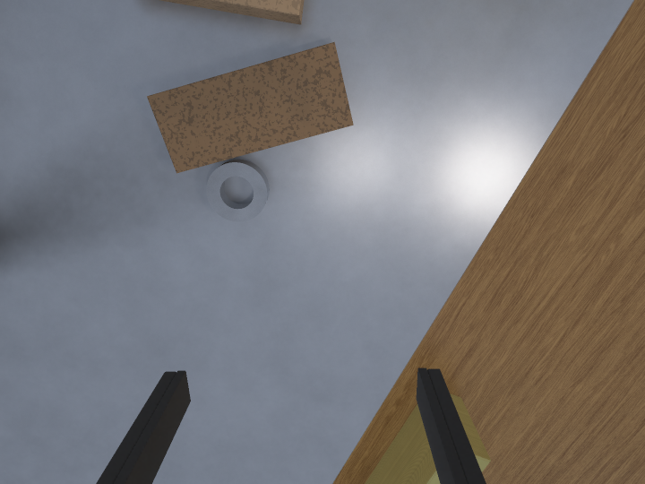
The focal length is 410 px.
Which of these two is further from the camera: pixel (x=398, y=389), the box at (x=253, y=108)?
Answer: Pixel (x=398, y=389)
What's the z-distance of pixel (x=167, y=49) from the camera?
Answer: 362 mm
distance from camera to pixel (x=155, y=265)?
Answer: 433 mm
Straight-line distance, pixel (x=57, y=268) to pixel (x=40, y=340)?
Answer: 97 mm
